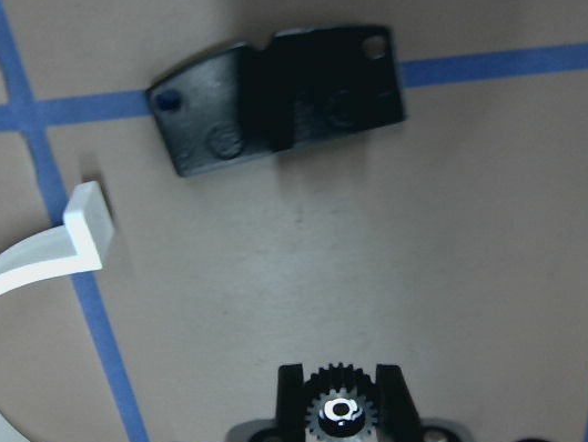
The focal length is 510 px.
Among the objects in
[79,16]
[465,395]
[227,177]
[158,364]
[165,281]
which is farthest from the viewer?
[465,395]

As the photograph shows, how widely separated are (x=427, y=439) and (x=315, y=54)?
4.78 inches

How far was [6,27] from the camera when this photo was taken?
6.82 inches

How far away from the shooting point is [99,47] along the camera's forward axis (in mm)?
178

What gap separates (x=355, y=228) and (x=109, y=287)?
0.11 m

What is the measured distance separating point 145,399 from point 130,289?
65 mm

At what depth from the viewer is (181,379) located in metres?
0.25

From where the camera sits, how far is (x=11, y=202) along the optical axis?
20.2 cm

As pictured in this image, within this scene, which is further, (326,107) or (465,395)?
(465,395)

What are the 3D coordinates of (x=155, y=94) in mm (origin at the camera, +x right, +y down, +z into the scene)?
(-47, -43, 176)

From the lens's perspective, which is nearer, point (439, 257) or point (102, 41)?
point (102, 41)

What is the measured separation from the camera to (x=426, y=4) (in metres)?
0.18

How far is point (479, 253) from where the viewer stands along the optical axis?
0.749 feet

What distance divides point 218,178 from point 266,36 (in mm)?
57

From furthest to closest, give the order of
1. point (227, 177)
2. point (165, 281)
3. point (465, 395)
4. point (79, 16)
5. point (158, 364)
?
point (465, 395)
point (158, 364)
point (165, 281)
point (227, 177)
point (79, 16)

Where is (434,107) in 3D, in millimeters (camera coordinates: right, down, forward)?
(54, -44, 196)

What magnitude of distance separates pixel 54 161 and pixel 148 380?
0.371 feet

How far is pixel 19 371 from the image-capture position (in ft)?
0.79

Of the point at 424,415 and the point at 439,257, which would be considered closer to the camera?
the point at 439,257

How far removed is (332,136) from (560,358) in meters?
0.17

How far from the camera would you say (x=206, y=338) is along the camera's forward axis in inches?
9.37

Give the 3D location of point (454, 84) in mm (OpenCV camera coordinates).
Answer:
(61, -51, 192)

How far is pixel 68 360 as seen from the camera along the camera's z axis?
9.36 inches
